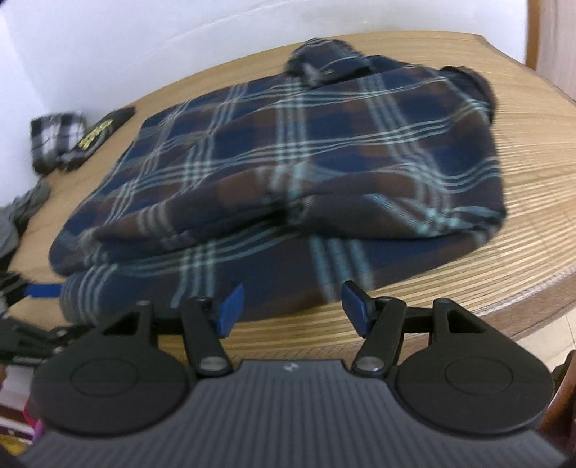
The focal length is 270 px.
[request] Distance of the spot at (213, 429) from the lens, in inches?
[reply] 1.6
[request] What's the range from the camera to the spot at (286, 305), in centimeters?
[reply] 19.2
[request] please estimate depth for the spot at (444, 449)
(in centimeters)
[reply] 3.2
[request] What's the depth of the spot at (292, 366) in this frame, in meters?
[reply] 0.060
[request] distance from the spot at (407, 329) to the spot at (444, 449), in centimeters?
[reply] 6.3
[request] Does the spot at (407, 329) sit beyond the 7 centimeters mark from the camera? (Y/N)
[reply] Y
